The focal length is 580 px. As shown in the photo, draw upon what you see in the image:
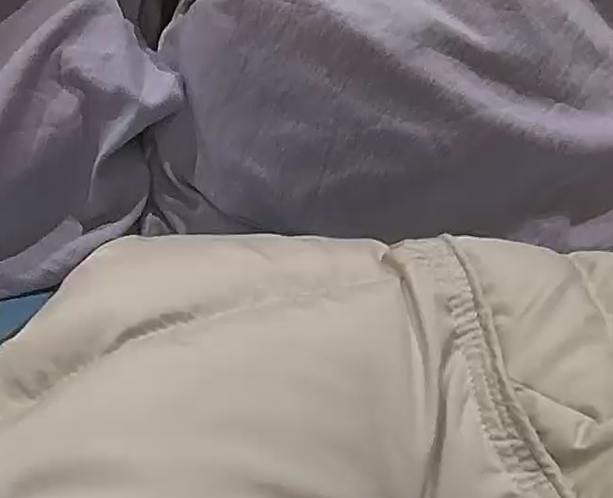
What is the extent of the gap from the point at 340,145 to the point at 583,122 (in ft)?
0.594

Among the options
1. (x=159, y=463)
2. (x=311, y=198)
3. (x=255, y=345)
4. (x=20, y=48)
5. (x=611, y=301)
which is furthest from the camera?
(x=311, y=198)

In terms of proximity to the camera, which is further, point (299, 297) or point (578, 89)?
point (578, 89)

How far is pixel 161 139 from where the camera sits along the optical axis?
1.121 ft

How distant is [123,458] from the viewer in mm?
103

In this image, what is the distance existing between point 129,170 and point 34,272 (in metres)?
0.085

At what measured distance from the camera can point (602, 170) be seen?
38.0cm

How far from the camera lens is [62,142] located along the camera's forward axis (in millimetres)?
304

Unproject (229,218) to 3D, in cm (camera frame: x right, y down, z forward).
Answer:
(-4.7, -1.9, 35.8)

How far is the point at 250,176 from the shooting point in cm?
33.7

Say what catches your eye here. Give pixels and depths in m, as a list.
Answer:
- beige puffer jacket (212, 419): 0.109 m

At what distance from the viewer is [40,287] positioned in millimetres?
322

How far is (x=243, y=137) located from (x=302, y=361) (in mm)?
227

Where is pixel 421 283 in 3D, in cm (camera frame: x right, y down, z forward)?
(2.9, 0.8, 14.2)

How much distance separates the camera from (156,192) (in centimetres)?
35.3

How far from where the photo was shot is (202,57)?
0.317 metres

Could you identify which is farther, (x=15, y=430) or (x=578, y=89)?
(x=578, y=89)

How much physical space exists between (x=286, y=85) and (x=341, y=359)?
22.2 cm
